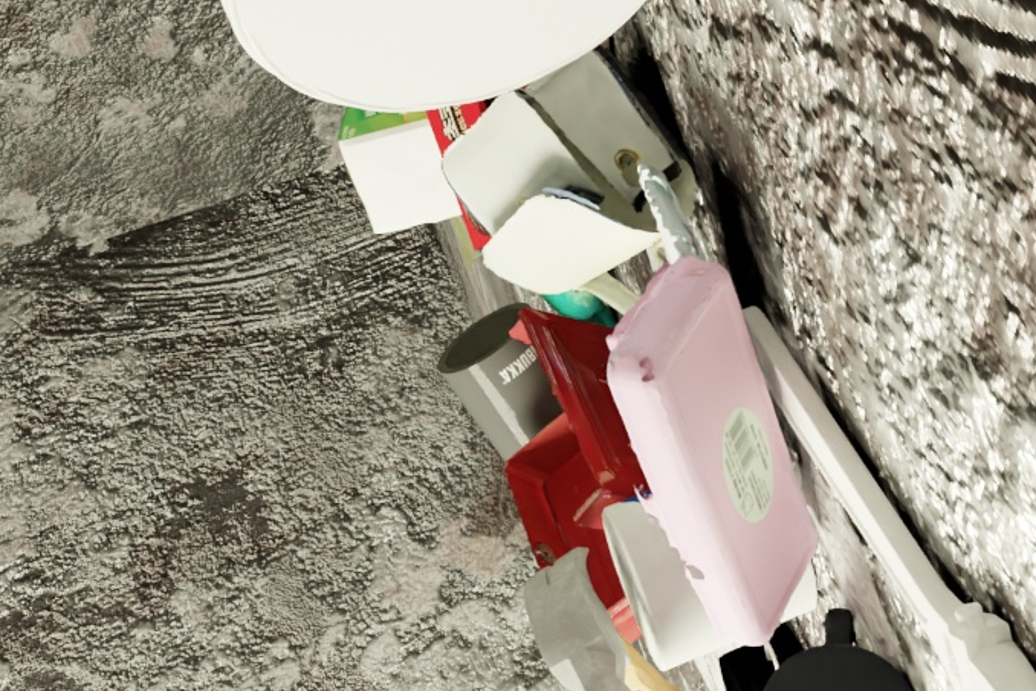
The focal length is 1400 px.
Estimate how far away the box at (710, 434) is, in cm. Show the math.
Edges: (640, 167), (789, 608)
Actual size ≈ 21.6 cm
Apparent size = √((789 - 640)² + (608 - 167)²) = 465 px
Depth = focal length × actual size / apparent size = 1400 × 21.6 / 465 = 65.0 cm
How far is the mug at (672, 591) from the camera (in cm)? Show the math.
Edges: (620, 585), (817, 585)
Actual size ≈ 10.9 cm
Apparent size = 817 - 620 = 197 px
Depth = focal length × actual size / apparent size = 1400 × 10.9 / 197 = 77.5 cm
